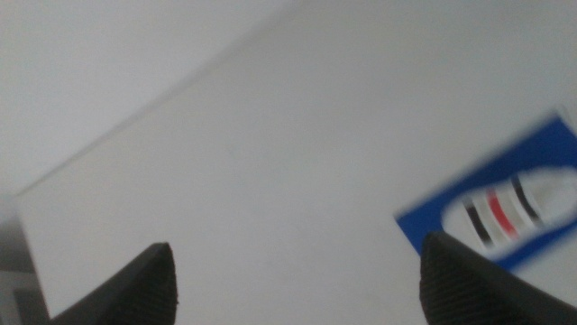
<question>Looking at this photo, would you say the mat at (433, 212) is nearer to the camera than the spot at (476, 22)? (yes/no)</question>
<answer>yes</answer>
